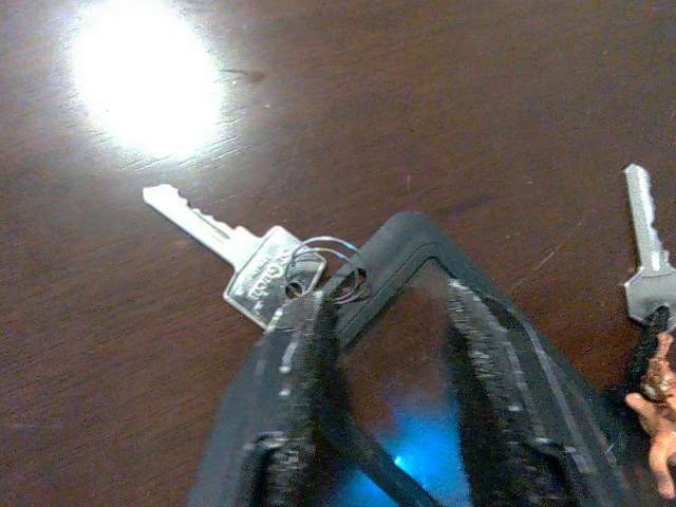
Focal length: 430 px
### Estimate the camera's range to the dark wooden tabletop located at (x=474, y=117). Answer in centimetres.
13.8 centimetres

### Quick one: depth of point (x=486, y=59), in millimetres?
142 millimetres

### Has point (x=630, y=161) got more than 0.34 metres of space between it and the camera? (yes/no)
no

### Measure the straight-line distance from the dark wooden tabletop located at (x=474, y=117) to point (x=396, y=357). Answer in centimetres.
8.0 centimetres

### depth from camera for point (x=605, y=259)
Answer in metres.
0.137 metres

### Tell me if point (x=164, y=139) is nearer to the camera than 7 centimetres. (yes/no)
no

